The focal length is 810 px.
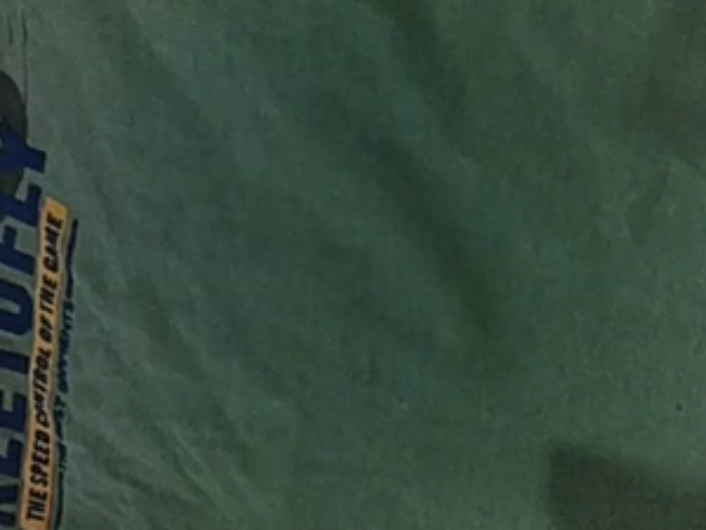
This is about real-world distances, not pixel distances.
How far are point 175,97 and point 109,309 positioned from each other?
0.248ft

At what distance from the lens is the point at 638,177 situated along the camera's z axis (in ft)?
0.58

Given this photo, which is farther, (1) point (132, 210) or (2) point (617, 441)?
(1) point (132, 210)

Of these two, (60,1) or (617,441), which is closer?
(617,441)

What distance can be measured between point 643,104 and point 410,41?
6.0cm

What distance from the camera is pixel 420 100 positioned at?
0.20 meters

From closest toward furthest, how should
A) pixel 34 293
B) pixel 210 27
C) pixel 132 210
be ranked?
pixel 210 27
pixel 132 210
pixel 34 293

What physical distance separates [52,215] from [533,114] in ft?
0.55

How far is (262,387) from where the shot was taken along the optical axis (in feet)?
0.78

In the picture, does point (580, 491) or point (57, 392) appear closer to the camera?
point (580, 491)

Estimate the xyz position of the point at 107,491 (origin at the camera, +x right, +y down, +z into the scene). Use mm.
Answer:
(-93, 83, 283)

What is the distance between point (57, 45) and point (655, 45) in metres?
0.19

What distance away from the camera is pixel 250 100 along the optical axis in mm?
220

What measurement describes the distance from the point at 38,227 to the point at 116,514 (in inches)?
4.23

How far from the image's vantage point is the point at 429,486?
0.22m

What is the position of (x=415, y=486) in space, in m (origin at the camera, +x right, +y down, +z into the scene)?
(0.017, 0.062, 0.220)

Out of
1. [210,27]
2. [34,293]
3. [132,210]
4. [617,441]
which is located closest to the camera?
[617,441]

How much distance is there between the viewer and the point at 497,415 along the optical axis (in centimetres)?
20.4

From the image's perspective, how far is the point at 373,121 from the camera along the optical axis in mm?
204

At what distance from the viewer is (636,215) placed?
0.583 feet

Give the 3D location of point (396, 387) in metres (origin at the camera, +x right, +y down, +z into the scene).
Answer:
(0.012, 0.033, 0.216)

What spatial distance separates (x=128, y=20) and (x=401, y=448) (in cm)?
15.2

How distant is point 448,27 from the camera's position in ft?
0.62
